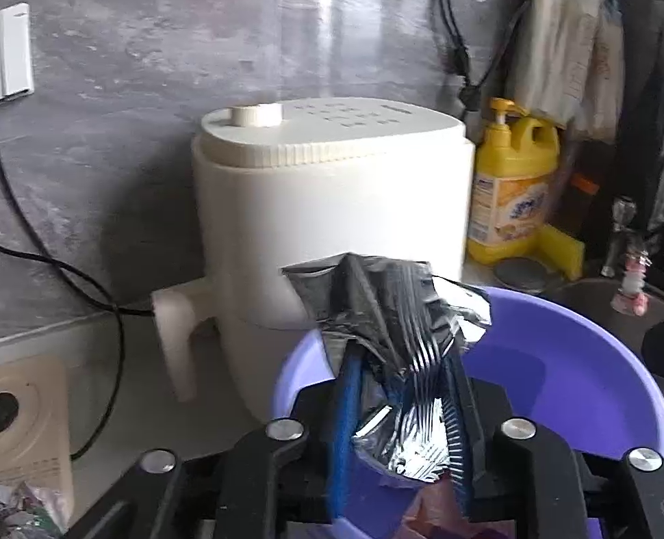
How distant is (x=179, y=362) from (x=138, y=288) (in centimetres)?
14.7

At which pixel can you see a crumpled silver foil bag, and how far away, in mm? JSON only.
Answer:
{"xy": [399, 341], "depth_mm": 117}

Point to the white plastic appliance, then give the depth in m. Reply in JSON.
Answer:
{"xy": [330, 191], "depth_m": 0.237}

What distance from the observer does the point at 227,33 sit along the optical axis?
365 millimetres

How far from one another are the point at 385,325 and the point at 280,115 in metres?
0.217

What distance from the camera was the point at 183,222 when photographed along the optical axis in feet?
1.438

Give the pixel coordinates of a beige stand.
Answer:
(5, 423)

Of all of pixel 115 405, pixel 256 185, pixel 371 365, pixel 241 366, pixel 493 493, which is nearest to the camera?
pixel 493 493

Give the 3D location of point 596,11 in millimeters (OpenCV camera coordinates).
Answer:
(367, -373, 432)

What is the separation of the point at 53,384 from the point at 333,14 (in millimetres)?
495

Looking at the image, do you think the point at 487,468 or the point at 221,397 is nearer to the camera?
the point at 487,468

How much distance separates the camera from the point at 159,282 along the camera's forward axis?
0.454m

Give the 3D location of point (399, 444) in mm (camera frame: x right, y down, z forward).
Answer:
(18, 52, 116)

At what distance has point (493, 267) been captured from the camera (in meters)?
0.582

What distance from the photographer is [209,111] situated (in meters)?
0.397

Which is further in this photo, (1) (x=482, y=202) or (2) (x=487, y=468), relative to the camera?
(1) (x=482, y=202)

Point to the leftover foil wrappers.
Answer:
(11, 526)

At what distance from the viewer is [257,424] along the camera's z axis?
14.48 inches

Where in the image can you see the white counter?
(124, 375)

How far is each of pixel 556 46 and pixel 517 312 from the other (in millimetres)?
436

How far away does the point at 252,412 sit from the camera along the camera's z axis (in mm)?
365

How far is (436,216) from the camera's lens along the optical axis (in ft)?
0.920
